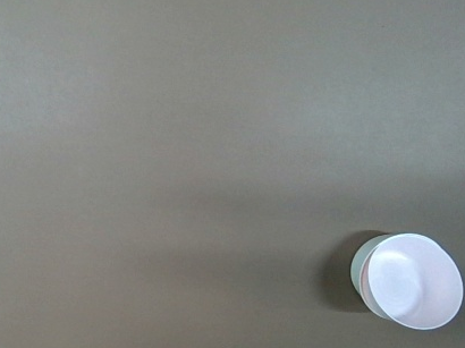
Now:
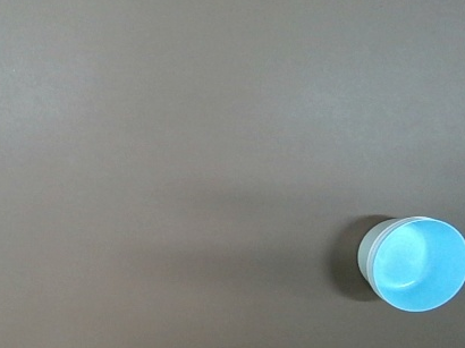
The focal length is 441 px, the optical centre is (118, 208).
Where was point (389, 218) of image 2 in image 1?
[382, 233]
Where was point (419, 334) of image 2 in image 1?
[411, 345]
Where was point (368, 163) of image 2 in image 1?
[366, 179]
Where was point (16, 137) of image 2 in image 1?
[26, 145]
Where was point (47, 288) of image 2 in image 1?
[52, 291]
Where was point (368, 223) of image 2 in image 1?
[362, 238]
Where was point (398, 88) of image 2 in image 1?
[398, 107]
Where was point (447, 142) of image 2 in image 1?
[443, 160]
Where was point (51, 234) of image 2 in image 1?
[58, 239]
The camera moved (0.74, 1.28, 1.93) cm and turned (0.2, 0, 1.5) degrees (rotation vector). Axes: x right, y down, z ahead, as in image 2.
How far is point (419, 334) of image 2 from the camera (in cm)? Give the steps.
In image 1: (411, 345)
Lens distortion: small
Corrected for the turn = (411, 345) rotated by (-0.2, 0, -1.5) degrees = (415, 339)
Parallax in y = 339 - 334 = 5 px, too small to triangulate
Depth by eye ≈ 61.1 cm
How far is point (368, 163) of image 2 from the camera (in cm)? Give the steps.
In image 1: (366, 179)
Lens distortion: small
Corrected for the turn = (366, 179) rotated by (-0.2, 0, -1.5) degrees = (365, 174)
Parallax in y = 174 - 163 = 11 px
Pixels from centre = 174 - 208 = -34 px
Depth = (focal length × move down - pixels from centre × move ahead) / parallax = (441 × 1.28 - (-34) × 1.93) / 11 = (564.48 - (-65.62)) / 11 = 630.1 / 11 = 57.3 cm
